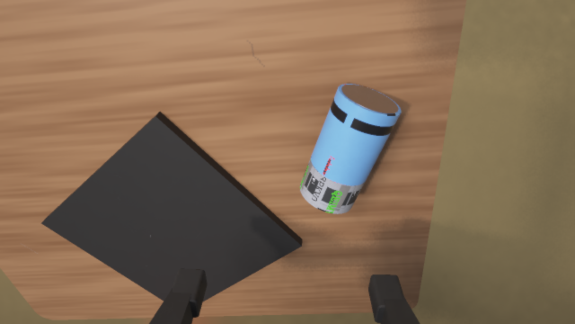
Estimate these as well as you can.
1. Say the depth of the battery near 348,147.
Options: 11.2 inches | 5.3 inches
5.3 inches
2. Say the depth of pixel 218,148.
Options: 2.0 inches | 1.1 inches | 3.6 inches | 6.6 inches
6.6 inches
3. Say the depth of the tile near 171,215.
Options: 1.8 inches | 14.6 inches | 7.3 inches | 3.6 inches
7.3 inches
4. Say the depth of pixel 485,263.
Options: 4.8 inches | 8.0 inches | 2.8 inches
8.0 inches
